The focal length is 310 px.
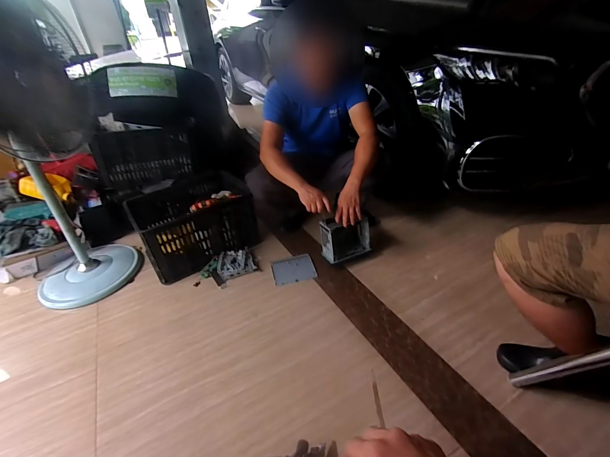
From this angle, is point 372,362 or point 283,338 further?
point 283,338

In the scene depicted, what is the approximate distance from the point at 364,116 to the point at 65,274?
158.5 cm

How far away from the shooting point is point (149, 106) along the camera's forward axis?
1.70 meters

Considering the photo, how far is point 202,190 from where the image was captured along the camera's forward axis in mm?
1697

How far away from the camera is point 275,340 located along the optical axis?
42.30 inches

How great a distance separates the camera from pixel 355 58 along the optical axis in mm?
1900

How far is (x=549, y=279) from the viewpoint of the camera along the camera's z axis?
0.63m

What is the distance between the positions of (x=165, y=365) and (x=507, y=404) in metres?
1.03

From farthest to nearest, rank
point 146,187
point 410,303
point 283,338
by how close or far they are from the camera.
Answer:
point 146,187
point 410,303
point 283,338

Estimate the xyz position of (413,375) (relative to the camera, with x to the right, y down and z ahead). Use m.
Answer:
(0.324, 0.438, 0.920)

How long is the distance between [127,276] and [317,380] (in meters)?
1.08

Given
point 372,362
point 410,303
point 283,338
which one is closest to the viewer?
point 372,362

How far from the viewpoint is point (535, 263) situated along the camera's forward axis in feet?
2.09

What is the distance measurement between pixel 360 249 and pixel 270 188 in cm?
50.3

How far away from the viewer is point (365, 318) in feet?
3.60

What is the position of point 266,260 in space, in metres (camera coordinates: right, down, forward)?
(-0.182, 0.151, 1.443)

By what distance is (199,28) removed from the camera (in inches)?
83.42

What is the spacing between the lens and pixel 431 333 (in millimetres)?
1052

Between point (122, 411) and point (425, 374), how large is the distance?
906mm

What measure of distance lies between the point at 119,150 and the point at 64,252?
61.7 cm

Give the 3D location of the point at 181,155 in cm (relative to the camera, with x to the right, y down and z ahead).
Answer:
(-70.0, -41.4, 175.2)

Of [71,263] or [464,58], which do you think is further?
[71,263]

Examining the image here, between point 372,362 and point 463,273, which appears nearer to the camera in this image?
point 372,362
